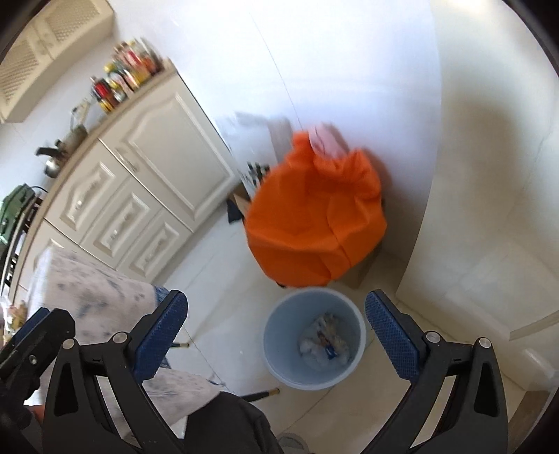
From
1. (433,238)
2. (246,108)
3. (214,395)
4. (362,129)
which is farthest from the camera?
(246,108)

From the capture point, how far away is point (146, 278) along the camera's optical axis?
965mm

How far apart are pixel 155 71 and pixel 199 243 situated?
905 mm

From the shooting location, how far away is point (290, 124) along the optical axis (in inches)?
21.57

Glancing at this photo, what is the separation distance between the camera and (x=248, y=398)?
1.588 feet

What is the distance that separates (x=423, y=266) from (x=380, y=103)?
0.346m

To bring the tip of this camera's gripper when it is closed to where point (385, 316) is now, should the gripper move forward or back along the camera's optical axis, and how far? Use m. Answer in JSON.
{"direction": "back", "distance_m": 0.047}

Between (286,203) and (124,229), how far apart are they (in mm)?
752

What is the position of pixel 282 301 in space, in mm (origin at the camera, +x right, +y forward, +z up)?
(21, 514, -176)

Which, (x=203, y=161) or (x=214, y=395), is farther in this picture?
(x=203, y=161)

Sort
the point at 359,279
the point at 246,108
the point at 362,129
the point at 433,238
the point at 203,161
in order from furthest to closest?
the point at 203,161
the point at 359,279
the point at 246,108
the point at 362,129
the point at 433,238

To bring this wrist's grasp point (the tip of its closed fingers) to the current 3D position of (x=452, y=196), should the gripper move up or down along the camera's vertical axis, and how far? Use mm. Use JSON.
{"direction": "up", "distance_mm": 83}

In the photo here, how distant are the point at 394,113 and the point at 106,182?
0.952 m

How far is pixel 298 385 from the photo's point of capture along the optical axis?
375 mm

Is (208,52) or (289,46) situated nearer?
(289,46)

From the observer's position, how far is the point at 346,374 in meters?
0.362

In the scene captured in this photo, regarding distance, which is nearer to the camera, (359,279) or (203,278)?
(359,279)

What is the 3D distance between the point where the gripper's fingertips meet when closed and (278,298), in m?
0.718

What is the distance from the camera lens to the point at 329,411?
1.650 feet

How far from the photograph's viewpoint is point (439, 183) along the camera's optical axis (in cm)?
23.0

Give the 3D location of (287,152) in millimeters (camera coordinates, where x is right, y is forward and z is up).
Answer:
(38, 587, 218)

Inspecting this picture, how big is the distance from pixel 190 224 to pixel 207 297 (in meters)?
0.375

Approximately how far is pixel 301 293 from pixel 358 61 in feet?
1.687

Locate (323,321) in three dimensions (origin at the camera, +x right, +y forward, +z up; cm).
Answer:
(15.6, 62.8, -29.1)

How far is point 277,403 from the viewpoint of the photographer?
0.575 m

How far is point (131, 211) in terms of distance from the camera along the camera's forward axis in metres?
0.790

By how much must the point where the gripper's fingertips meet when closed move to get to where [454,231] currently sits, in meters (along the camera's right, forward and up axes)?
(0.286, 0.128, 0.034)
